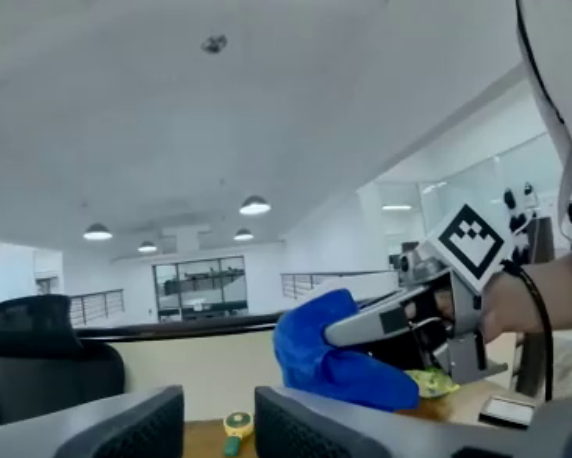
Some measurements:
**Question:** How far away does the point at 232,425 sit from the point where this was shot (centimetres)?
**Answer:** About 46.6 centimetres.

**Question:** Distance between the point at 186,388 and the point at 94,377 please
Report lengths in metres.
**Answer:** Around 0.268 metres.

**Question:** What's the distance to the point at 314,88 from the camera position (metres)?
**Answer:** Around 2.969 metres.

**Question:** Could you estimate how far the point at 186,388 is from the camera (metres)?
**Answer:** The depth is 0.537 metres.

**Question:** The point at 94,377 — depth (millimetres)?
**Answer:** It's roughly 391 millimetres from the lens.

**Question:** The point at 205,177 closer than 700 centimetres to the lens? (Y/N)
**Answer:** Y.

